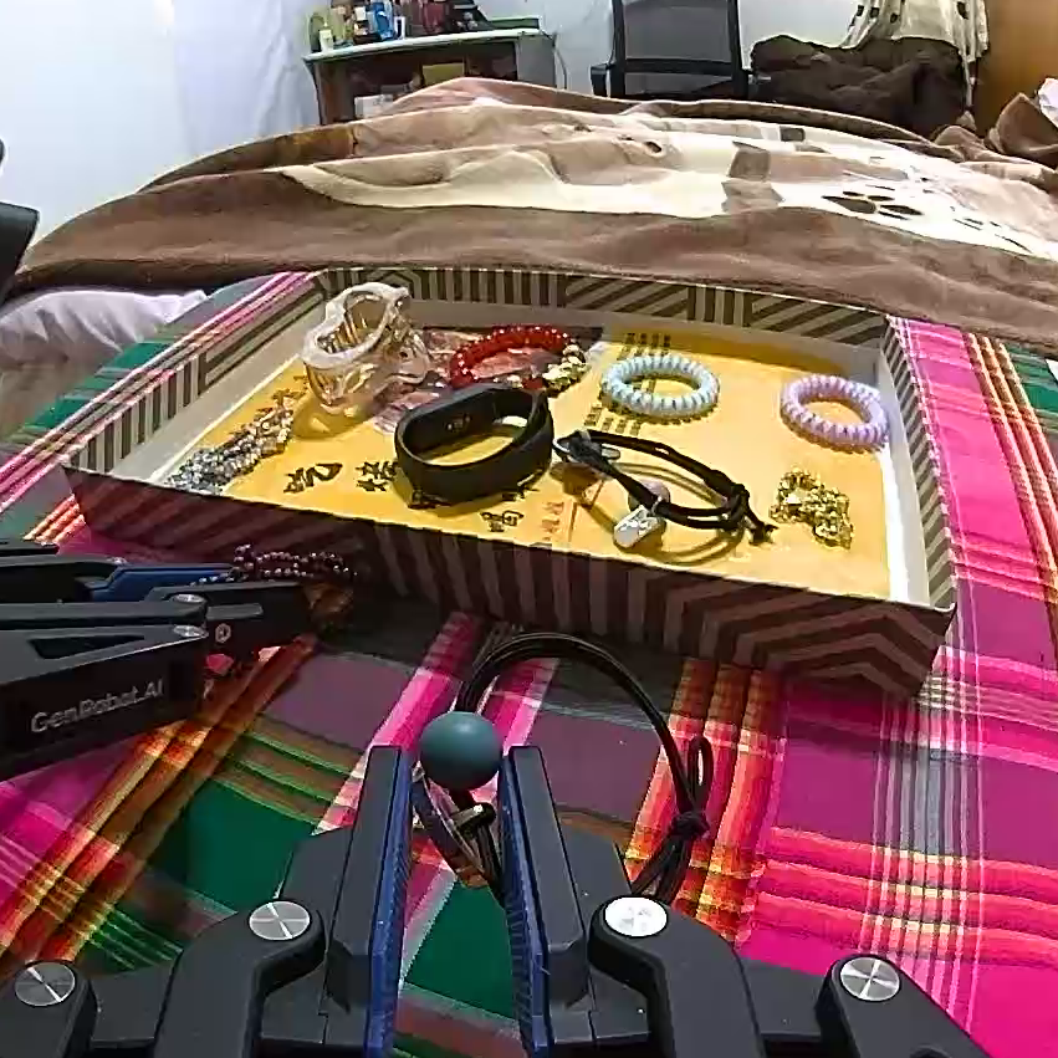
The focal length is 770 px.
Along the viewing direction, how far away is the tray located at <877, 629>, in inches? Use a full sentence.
Looking through the camera, the tray located at <877, 629> is about 7.3 in away.
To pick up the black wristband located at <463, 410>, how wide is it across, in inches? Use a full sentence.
The real width of the black wristband located at <463, 410> is roughly 2.5 in.
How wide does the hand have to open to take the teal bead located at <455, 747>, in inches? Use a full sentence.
In reality, the teal bead located at <455, 747> is 0.5 in wide.
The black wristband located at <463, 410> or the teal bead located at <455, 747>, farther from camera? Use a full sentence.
Out of the black wristband located at <463, 410> and the teal bead located at <455, 747>, the one further from the camera is the black wristband.
